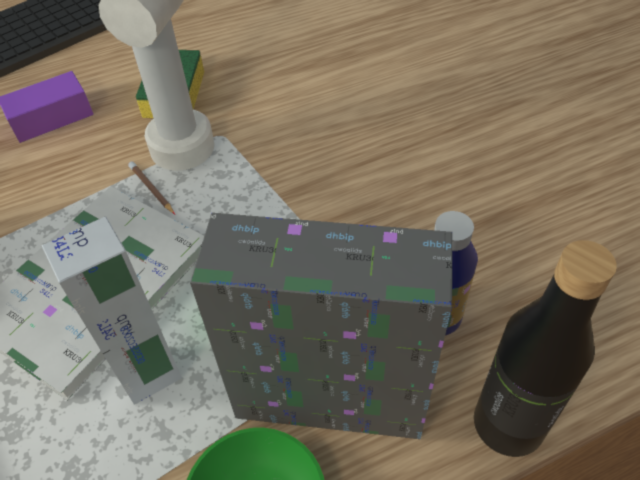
> Point (130, 381) vs the pencil located at (150, 186): is the first one farther from the camera?
a: No b: Yes
a: No
> Less than 100 centimetres from the camera: is that where the block located at (45, 106) is?
a: Yes b: No
a: Yes
> Depth reading at the book located at (49, 315)?
a: 141.1 centimetres b: 61.3 centimetres c: 93.0 centimetres
b: 61.3 centimetres
> Figure out the depth difference between point (33, 60) and the closer point (52, 189)
a: 14.2 centimetres b: 49.5 centimetres c: 26.5 centimetres
a: 14.2 centimetres
> I need the actual distance from the block located at (45, 106) to the box located at (113, 307), not the on-screen one.
a: 40.5 centimetres b: 23.4 centimetres c: 70.3 centimetres d: 13.5 centimetres
a: 40.5 centimetres
> Calculate the distance from the book located at (49, 315) to the pencil located at (150, 186).
a: 18.4 centimetres b: 74.5 centimetres c: 37.0 centimetres d: 9.1 centimetres
a: 18.4 centimetres
